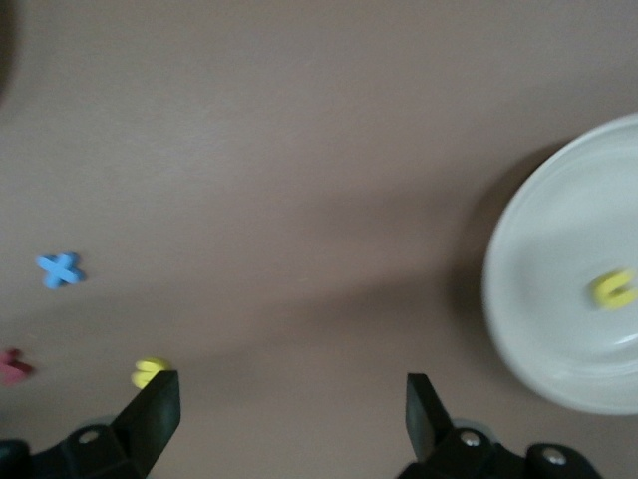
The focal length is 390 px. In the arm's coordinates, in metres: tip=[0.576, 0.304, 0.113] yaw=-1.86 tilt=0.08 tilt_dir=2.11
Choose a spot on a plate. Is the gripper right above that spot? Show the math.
Plate: pixel (561, 259)
Spot straight below the gripper: (313, 294)
Offset right in the picture ≈ 0.173 m
Offset up in the picture ≈ 0.026 m
Picture right, in the arm's axes = (cos(yaw), sin(yaw)) = (cos(-1.86), sin(-1.86)) = (-0.285, -0.958)
Picture up, in the arm's axes = (-sin(yaw), cos(yaw)) = (0.958, -0.285)
Move = offset right × picture right + offset up × picture up = 0.173 × (-0.285, -0.958) + 0.026 × (0.958, -0.285) = (-0.024, -0.173) m
Goal = tip + move = (0.576, 0.304) + (-0.024, -0.173) = (0.552, 0.131) m
Length of the move = √((-0.024)² + (-0.173)²) = 0.175 m
Lined up (within 0.02 m)? 0.175 ≥ 0.02, so no
